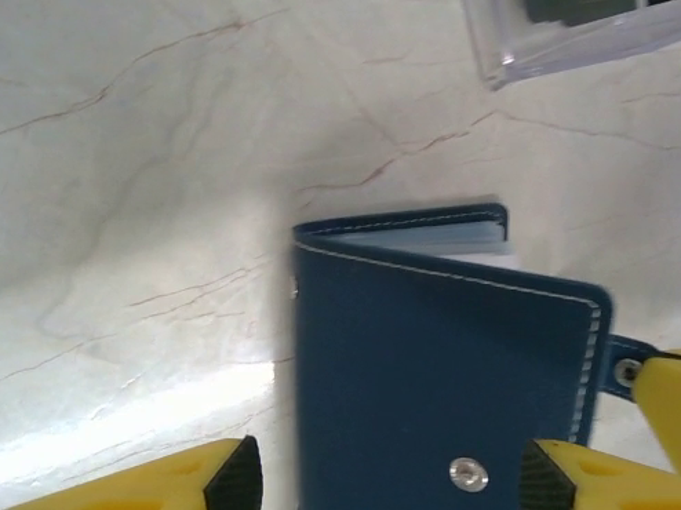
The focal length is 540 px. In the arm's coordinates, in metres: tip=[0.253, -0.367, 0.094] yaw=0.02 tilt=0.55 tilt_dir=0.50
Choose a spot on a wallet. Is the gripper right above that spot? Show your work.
Wallet: at (441, 359)
Spot straight below the gripper: (265, 340)
Error right in the image ≈ 0.029 m
Error up in the image ≈ 0.003 m
Image right, in the arm's axes = (cos(yaw), sin(yaw)) = (cos(0.02), sin(0.02)) = (1.000, 0.020)
Image up, in the arm's axes = (-sin(yaw), cos(yaw)) = (-0.020, 1.000)
Move = error right × image right + error up × image up = 0.029 × (1.000, 0.020) + 0.003 × (-0.020, 1.000) = (0.029, 0.004) m
New position = tip + move = (0.253, -0.367) + (0.029, 0.004) = (0.282, -0.363) m
Distance to move = √(0.029² + 0.004²) = 0.029 m
Lined up (within 0.02 m)? 0.029 ≥ 0.02, so no
